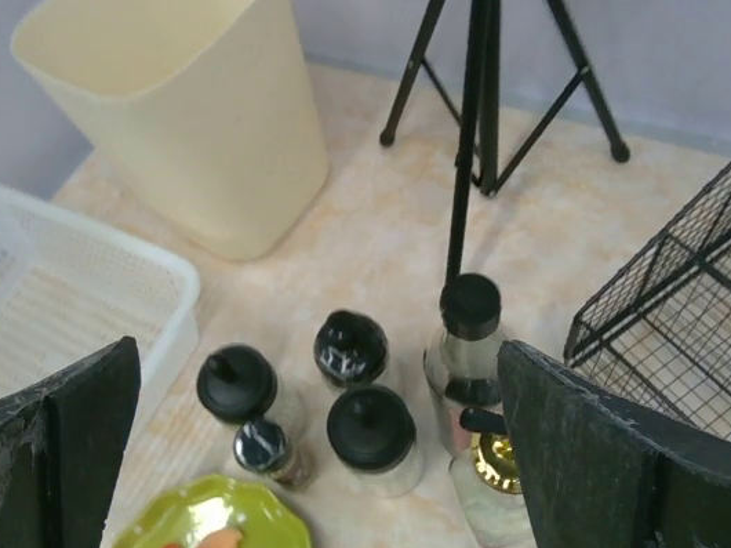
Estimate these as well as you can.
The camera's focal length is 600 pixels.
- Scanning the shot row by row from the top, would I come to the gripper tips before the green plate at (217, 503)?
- Yes.
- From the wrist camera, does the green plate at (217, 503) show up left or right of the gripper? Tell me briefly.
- My answer: left.
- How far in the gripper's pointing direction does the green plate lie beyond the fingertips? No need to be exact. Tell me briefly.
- About 101 millimetres, forward only.
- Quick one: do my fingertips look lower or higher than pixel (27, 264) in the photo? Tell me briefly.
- In the photo, the fingertips appear lower than pixel (27, 264).
